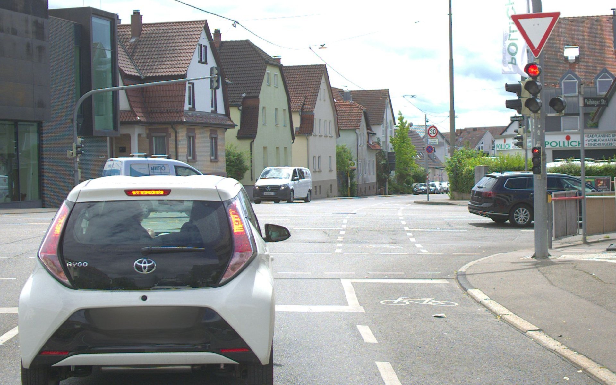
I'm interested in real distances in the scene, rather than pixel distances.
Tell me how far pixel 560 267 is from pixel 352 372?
849cm

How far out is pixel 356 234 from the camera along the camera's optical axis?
26.4m

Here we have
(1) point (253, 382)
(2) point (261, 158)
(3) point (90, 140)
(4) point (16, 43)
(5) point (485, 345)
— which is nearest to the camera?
(1) point (253, 382)

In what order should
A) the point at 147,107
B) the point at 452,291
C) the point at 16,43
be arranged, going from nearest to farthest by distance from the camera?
the point at 452,291 → the point at 16,43 → the point at 147,107

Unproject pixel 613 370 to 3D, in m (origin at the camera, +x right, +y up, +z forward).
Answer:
(2.39, -1.40, 8.54)

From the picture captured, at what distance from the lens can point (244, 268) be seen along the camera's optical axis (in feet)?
22.4

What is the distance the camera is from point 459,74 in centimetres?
5954

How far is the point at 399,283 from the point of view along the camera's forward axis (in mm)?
15098

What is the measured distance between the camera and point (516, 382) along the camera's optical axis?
27.1 feet

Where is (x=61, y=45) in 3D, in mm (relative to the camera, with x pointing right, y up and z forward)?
(-11280, 6563, 50655)

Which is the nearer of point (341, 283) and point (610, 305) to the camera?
point (610, 305)

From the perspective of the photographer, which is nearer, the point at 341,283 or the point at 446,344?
the point at 446,344

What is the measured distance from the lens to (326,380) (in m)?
8.12

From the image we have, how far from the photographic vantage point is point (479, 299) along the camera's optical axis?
13295 mm

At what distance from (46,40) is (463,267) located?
34.6m

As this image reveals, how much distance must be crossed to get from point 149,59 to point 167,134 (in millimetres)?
5099

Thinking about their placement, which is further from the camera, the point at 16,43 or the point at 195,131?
the point at 195,131

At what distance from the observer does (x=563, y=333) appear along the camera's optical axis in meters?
10.3

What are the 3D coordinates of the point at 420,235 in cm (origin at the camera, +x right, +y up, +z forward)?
(278, -112, 2657)

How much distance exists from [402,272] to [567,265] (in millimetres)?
2466

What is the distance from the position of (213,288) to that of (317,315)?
497 cm

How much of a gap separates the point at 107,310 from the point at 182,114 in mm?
57529

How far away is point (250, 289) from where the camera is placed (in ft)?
22.2
